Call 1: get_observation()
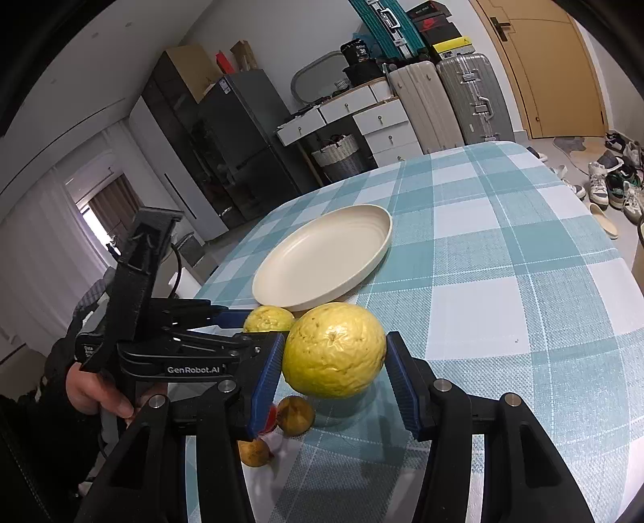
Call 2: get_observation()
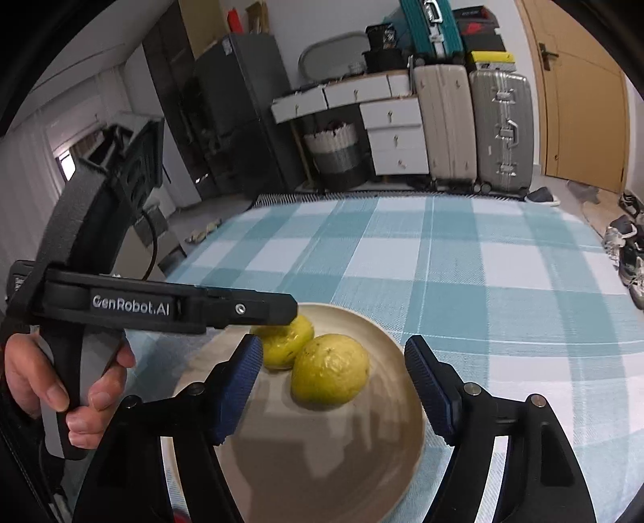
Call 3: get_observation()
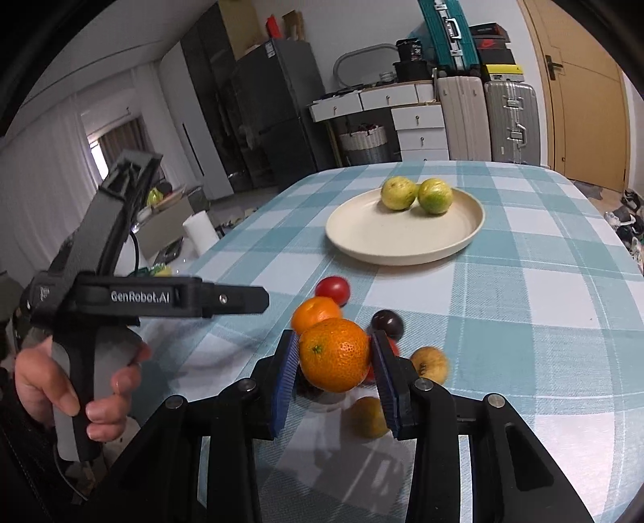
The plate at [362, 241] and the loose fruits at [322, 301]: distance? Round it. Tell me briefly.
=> Around 13 cm, point to point.
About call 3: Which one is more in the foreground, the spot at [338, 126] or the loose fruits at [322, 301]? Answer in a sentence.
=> The closer one is the loose fruits at [322, 301].
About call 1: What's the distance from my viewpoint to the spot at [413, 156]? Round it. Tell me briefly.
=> Approximately 147 cm.
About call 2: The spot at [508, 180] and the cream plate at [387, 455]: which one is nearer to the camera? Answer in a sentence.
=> I'd say the cream plate at [387, 455].
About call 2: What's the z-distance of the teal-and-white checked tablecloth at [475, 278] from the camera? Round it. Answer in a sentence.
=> The camera is 22 cm from the teal-and-white checked tablecloth at [475, 278].
